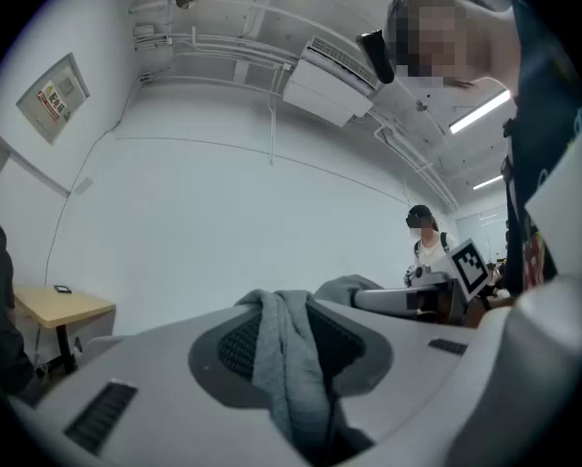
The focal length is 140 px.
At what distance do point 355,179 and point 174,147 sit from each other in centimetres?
186.9

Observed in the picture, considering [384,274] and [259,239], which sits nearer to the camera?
[259,239]

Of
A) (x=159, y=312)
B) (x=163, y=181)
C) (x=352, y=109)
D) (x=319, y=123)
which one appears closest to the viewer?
(x=159, y=312)

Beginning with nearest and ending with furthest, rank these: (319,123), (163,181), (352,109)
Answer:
(163,181) → (352,109) → (319,123)

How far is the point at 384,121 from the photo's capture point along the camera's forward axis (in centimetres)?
137.1

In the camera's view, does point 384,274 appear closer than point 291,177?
No

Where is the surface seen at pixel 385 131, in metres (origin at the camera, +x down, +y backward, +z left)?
(-1.332, -1.483, -1.255)

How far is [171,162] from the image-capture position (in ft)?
2.868

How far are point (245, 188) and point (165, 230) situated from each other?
67.0 centimetres

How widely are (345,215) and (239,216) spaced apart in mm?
1001

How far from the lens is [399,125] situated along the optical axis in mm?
1495

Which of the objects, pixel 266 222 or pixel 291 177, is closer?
pixel 266 222

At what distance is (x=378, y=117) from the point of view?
4.372 ft

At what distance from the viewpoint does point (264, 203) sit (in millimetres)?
1111

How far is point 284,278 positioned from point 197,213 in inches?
31.44

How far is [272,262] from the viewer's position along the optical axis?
1.051m

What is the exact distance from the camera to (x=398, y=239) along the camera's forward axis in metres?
1.735

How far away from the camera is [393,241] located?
1674 millimetres

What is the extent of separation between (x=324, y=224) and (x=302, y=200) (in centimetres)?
29.4

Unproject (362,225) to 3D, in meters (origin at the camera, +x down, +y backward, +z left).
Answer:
(-0.082, -1.474, -0.770)

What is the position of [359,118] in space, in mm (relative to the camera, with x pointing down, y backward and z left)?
(-1513, -1510, -917)

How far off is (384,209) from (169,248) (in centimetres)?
226.2

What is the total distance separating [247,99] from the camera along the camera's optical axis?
4.112ft
